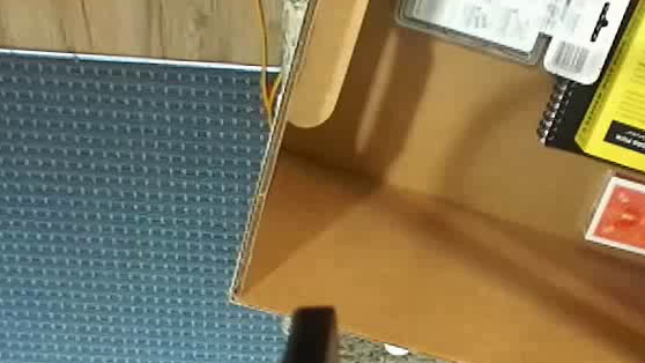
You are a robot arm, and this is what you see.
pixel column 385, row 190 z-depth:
30in.
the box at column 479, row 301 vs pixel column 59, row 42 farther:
Pixel column 59, row 42.
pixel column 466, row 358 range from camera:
21in.
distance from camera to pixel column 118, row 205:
69in.
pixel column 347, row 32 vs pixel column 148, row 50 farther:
Pixel column 148, row 50.
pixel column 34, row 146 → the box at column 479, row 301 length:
51in.
